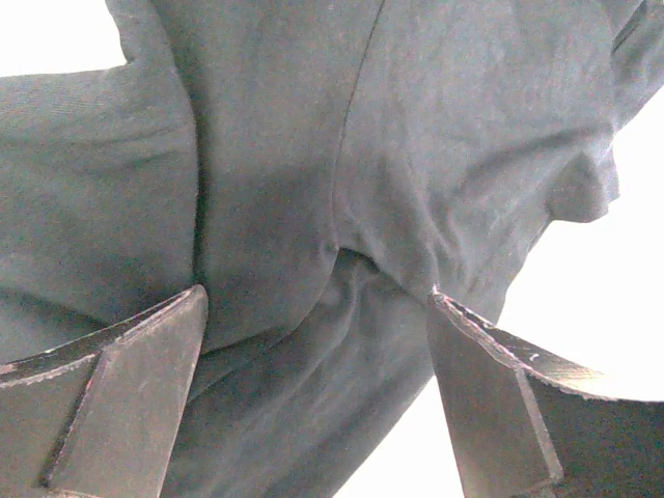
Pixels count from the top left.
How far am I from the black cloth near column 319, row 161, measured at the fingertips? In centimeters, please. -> 5.9
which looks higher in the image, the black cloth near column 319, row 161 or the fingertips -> the black cloth near column 319, row 161
